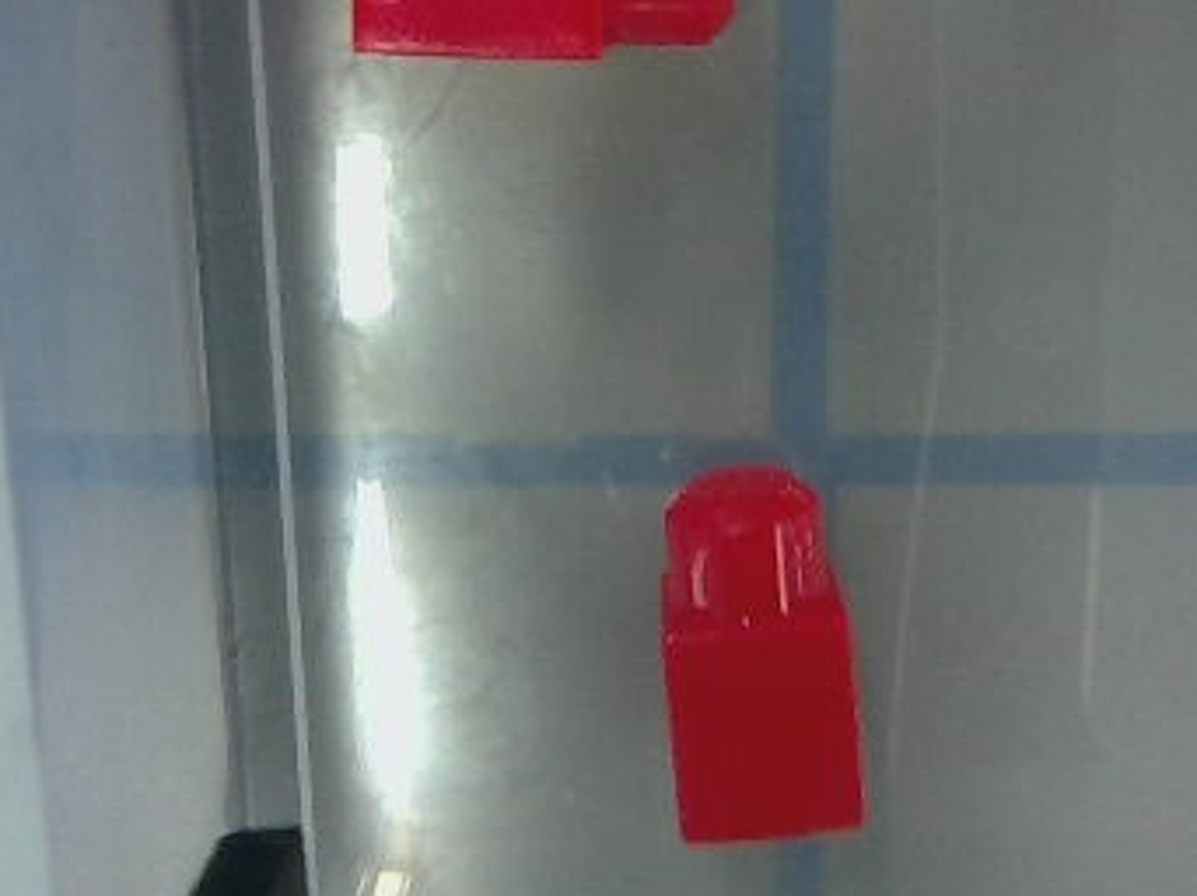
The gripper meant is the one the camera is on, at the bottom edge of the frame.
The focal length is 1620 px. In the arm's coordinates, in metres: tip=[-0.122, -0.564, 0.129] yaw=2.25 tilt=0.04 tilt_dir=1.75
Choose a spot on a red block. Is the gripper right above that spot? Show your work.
Red block: at (764, 701)
Spot straight below the gripper: (728, 545)
Offset right in the image ~ 0.005 m
Offset up in the image ~ -0.024 m
Image right, in the arm's axes = (cos(yaw), sin(yaw)) = (cos(2.25), sin(2.25)) = (-0.628, 0.778)
Image up, in the arm's axes = (-sin(yaw), cos(yaw)) = (-0.778, -0.628)
Move = offset right * image right + offset up * image up = 0.005 * (-0.628, 0.778) + (-0.024) * (-0.778, -0.628) = (0.016, 0.019) m
Goal = tip + move = (-0.122, -0.564) + (0.016, 0.019) = (-0.106, -0.545) m
Distance to move = sqrt(0.016**2 + 0.019**2) = 0.025 m
Lined up (within 0.02 m)? 0.025 >= 0.02, so no
